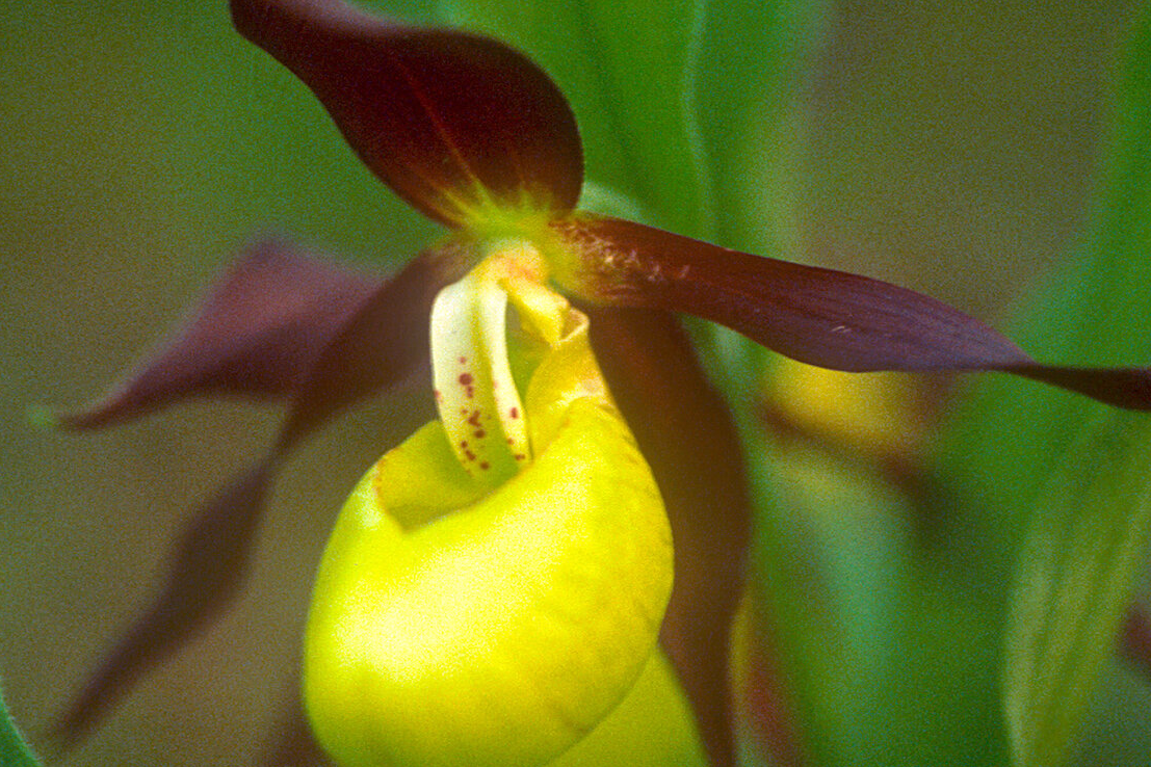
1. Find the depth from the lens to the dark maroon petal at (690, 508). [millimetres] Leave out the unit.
115
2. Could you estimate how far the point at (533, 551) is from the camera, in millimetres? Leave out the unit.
99
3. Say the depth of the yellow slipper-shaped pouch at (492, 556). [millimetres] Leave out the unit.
100
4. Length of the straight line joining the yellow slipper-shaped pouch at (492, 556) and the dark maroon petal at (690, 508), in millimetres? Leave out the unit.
20
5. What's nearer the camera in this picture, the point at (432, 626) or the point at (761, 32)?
point at (432, 626)
